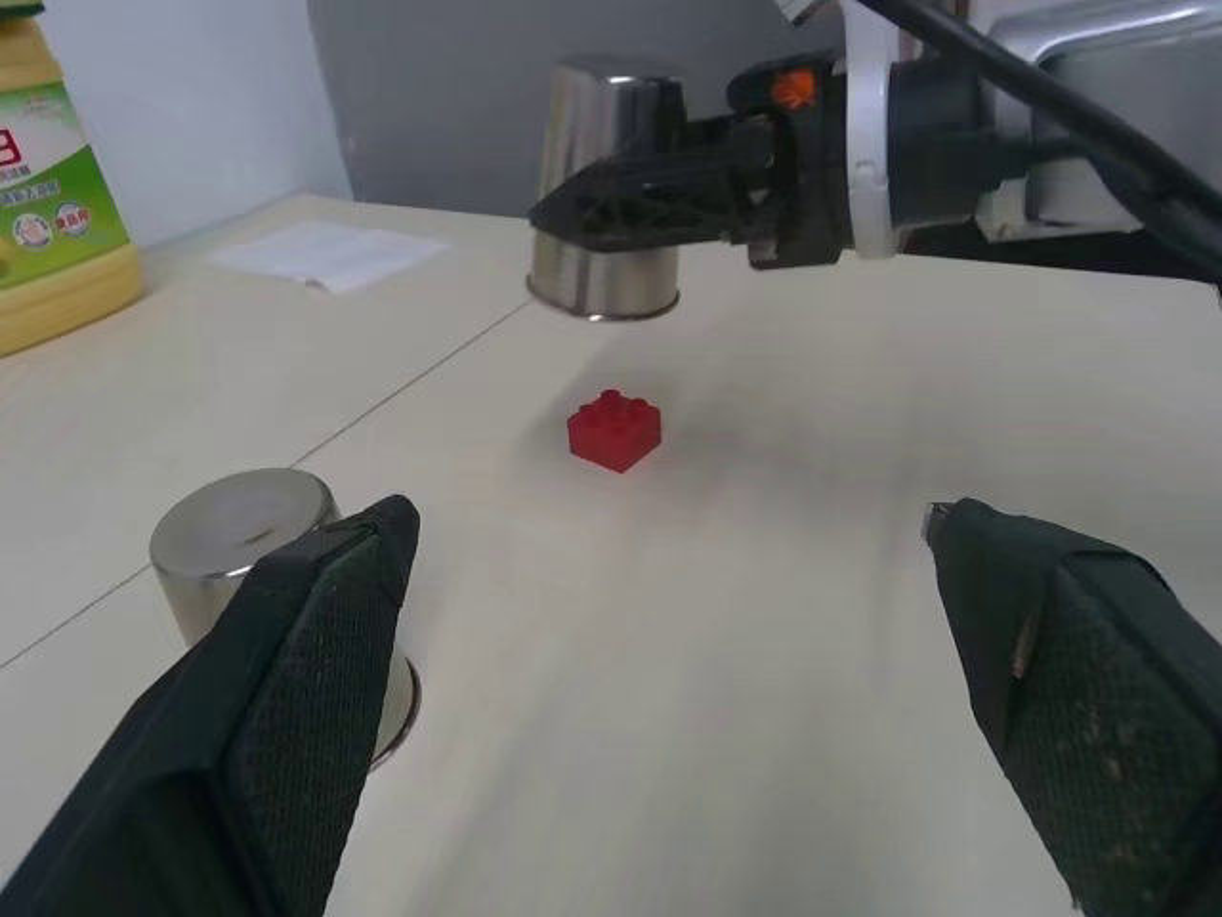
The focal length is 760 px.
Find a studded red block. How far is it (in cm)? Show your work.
Position in the image: (615, 430)
Edges: (571, 416), (658, 445)
Size in pixels = √((658 - 571)² + (445 - 416)²) = 92 px
Actual size ≈ 4.2 cm
Depth = focal length · actual size / size in pixels = 760 · 4.2 / 92 = 34.7 cm
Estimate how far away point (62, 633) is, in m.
0.28
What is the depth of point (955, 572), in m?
0.09
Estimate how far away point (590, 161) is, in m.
0.24
